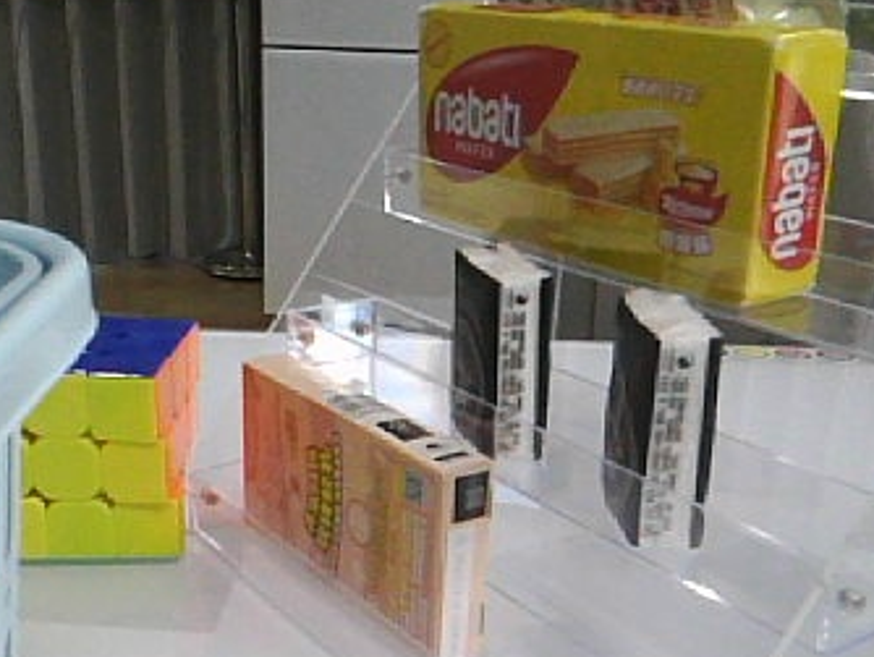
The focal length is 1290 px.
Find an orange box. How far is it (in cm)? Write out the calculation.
Location: (642, 147)
Endpoints: (615, 269), (636, 16)
Span in the image = √((636 - 615)² + (269 - 16)²) = 254 px
Real span ≈ 9.1 cm
Depth = focal length · real span / span in the image = 1290 · 9.1 / 254 = 46.2 cm
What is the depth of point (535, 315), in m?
0.482
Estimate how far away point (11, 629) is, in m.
0.373
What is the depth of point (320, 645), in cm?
52.0
